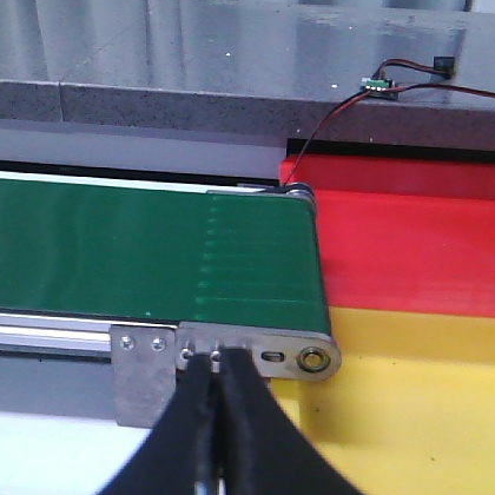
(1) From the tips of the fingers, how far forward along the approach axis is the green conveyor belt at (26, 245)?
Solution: 226 mm
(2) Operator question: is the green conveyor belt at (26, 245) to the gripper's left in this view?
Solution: yes
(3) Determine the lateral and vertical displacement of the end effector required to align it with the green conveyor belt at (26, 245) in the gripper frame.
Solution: left 116 mm, then down 55 mm
